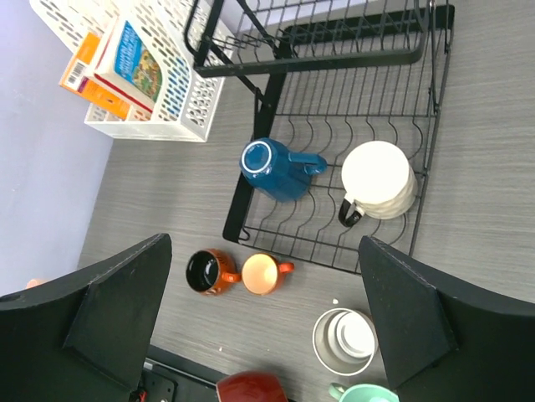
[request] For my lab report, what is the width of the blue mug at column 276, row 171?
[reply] 0.079 meters
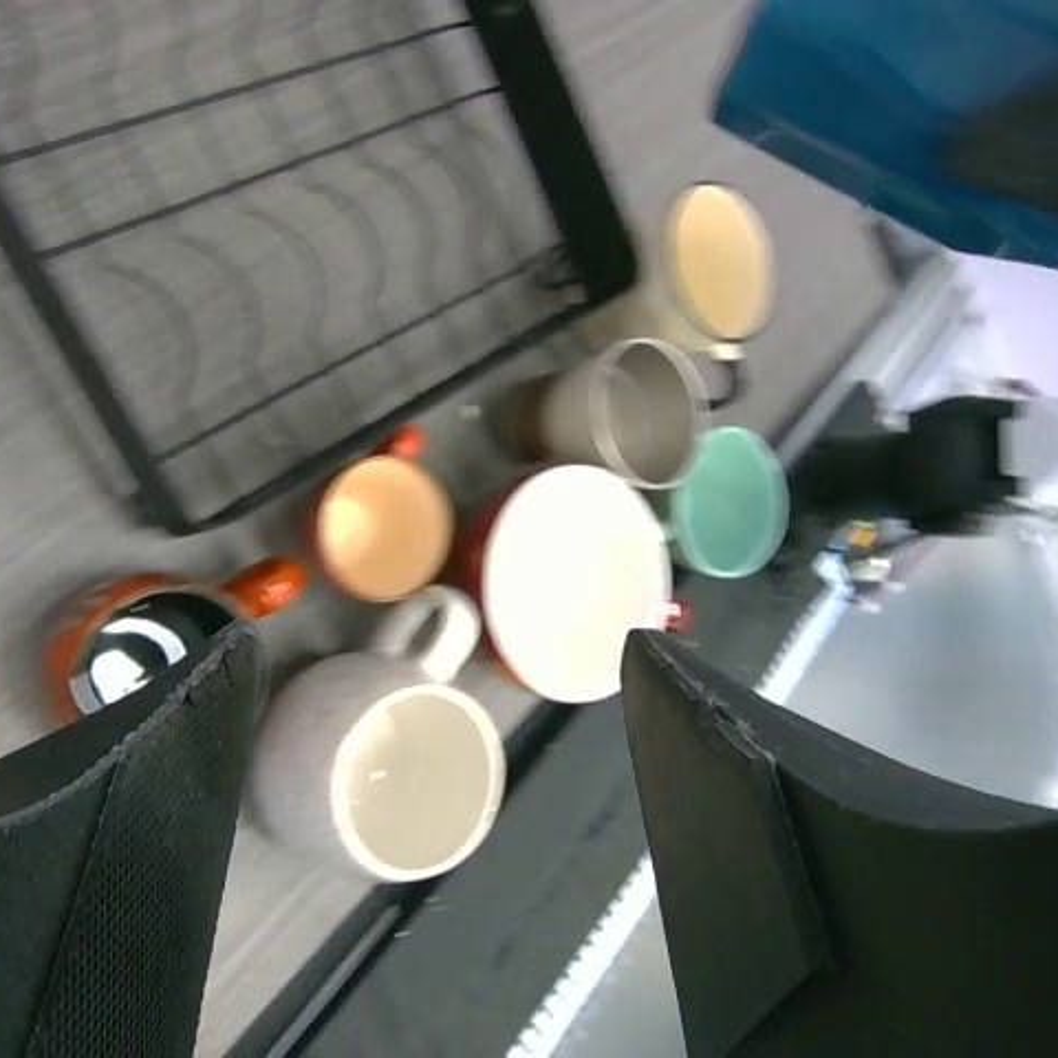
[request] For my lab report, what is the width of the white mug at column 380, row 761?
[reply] 0.097 meters
